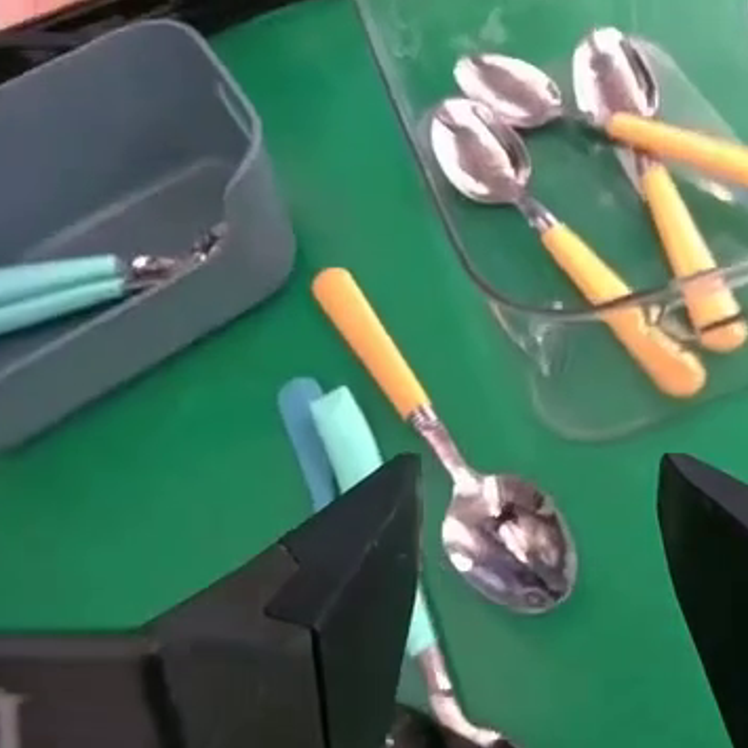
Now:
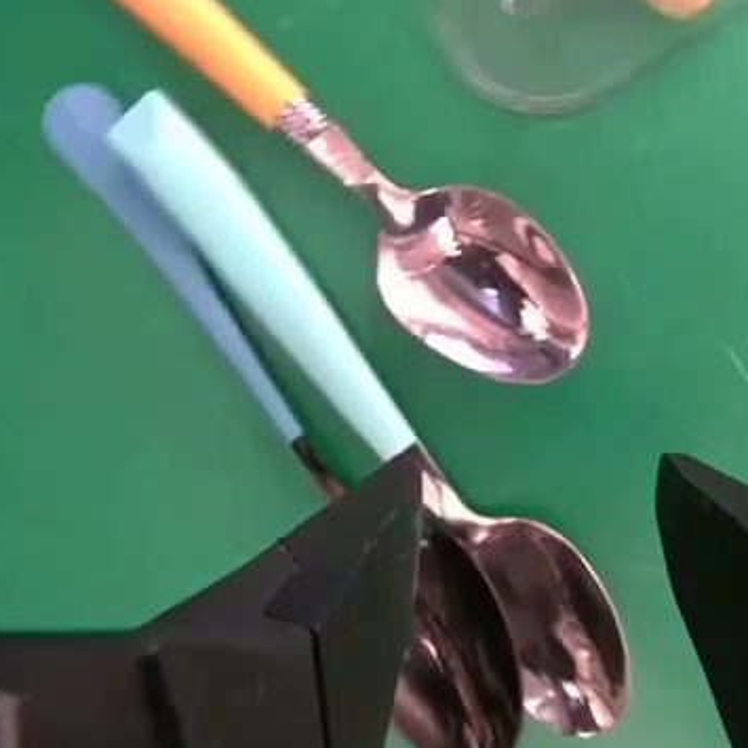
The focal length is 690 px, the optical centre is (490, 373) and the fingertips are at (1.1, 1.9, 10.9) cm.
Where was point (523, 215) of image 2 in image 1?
[540, 490]
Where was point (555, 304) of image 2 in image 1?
[551, 550]
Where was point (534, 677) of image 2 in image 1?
out of view
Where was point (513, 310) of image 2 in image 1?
[522, 551]
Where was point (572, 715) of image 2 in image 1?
out of view
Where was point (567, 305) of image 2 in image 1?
[557, 544]
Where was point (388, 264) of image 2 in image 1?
[451, 516]
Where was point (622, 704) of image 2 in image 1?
out of view
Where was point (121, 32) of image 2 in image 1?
[338, 355]
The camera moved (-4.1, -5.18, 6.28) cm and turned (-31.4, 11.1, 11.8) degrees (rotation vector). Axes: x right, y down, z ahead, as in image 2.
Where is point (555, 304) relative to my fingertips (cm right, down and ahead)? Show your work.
Match in image 1: (551, 550)
Lens distortion: small
With the camera's turn undone = (551, 550) rotated by (31.4, -11.1, -11.8) degrees = (409, 161)
Parallax in x = 409 - 555 = -146 px
Pixels from centre = 409 - 490 = -81 px
Depth = (focal length * move right - pixels from centre * move ahead) / parallax = (690 * (-4.1) - (-81) * 6.28) / (-146) = (-2829 - (-508.68)) / (-146) = -2320.32 / (-146) = 15.9 cm
Right of the camera = (x - centre x) * depth / focal length = (555 - 490) * 15.9 / 690 = 1.5 cm
Down from the camera = (y - centre y) * depth / focal length = (304 - 373) * 15.9 / 690 = -1.6 cm
Offset = (right, down, depth) - fingertips = (1.5, -1.6, 15.9) - (1.1, 1.9, 10.9) = (0.4, -3.5, 5.0) cm
Would the fingertips close on that exact spot? no
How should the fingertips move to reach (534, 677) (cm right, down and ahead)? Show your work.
Match in image 1: out of view, so can't triangulate
Estimated depth ≈ 16.4 cm
Right of the camera = (x - centre x) * depth / focal length = (534 - 490) * 16.4 / 690 = 1.0 cm
Down from the camera = (y - centre y) * depth / focal length = (677 - 373) * 16.4 / 690 = 7.2 cm
Offset = (right, down, depth) - fingertips = (1.0, 7.2, 16.4) - (1.1, 1.9, 10.9) = (-0.1, 5.3, 5.5) cm
Would the fingertips close on that exact spot? no
